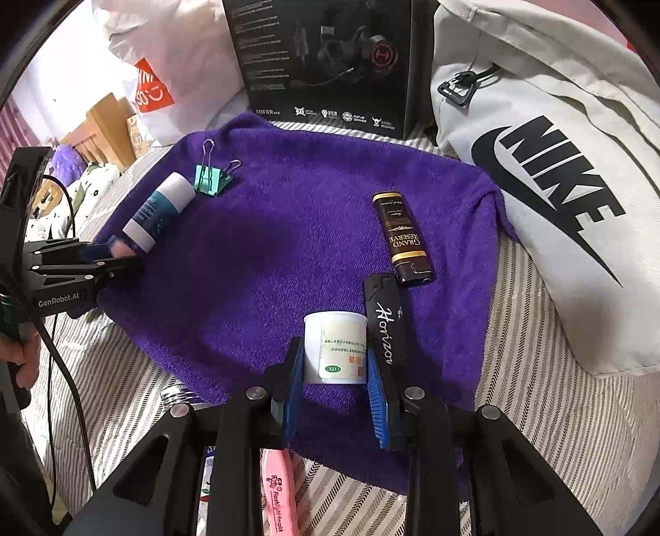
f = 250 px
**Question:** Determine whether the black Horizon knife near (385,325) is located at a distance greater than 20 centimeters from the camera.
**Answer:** no

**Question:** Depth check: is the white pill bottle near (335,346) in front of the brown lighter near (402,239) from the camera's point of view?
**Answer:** yes

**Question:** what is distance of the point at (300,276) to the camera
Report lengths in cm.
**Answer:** 16.7 centimeters

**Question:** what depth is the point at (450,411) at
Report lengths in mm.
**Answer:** 72 millimeters

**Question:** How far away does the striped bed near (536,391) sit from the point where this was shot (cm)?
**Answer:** 11.7 centimeters

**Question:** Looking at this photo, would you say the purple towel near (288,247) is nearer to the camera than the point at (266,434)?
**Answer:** no

